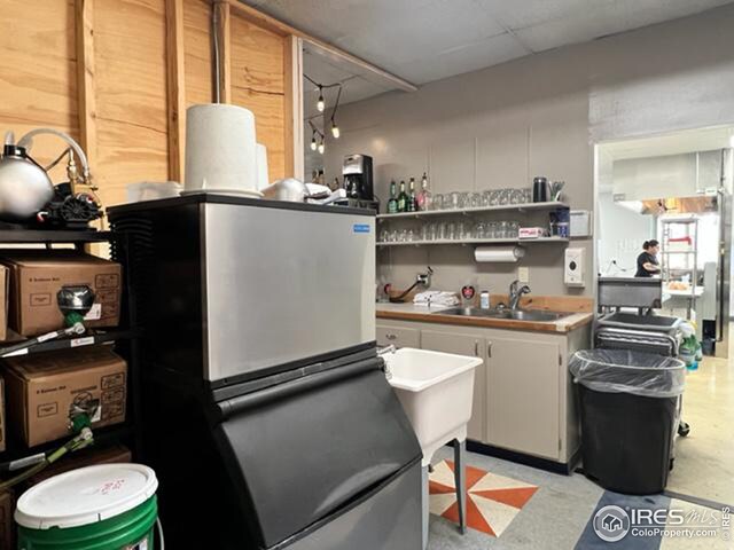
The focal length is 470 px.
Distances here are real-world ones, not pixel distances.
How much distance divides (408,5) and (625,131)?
170 centimetres

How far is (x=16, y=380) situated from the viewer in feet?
4.24

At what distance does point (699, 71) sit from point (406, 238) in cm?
234

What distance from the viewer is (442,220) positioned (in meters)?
4.06

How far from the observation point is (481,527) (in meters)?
2.39

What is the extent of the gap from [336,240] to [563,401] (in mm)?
2118

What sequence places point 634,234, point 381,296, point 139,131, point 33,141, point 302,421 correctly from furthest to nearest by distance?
point 634,234 → point 381,296 → point 139,131 → point 33,141 → point 302,421

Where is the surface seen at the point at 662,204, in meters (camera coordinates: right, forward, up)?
(4.14, 6.56, 0.99)

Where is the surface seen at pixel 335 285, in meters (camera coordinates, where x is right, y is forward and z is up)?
(-0.10, 1.56, -0.04)

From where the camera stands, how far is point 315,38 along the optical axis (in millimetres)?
3123

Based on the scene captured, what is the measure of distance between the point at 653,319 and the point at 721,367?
3086 millimetres

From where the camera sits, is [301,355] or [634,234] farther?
[634,234]

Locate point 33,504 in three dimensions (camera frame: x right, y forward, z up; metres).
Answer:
(-0.76, 1.07, -0.53)

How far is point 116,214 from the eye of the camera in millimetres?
1585

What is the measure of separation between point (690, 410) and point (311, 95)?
4337 millimetres

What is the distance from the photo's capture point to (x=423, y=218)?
4.16 metres

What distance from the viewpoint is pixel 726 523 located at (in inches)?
92.7

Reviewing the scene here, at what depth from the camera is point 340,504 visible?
1.33 metres

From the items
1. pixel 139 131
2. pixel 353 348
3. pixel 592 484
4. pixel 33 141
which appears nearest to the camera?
pixel 353 348

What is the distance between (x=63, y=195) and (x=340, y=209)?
84cm

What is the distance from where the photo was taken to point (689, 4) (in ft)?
9.22

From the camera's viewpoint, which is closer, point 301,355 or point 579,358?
point 301,355
